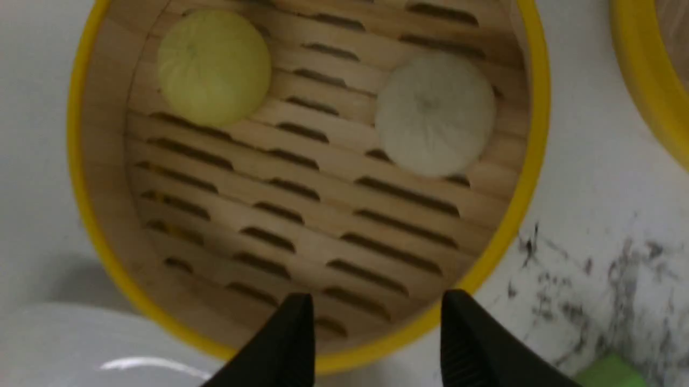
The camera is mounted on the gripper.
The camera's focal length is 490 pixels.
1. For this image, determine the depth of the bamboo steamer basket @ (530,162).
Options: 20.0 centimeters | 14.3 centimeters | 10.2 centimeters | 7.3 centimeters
20.0 centimeters
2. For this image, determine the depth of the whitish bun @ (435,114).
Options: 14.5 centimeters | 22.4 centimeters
22.4 centimeters
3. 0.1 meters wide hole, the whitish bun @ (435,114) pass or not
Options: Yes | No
Yes
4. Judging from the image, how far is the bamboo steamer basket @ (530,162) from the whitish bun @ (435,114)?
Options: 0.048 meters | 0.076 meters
0.048 meters
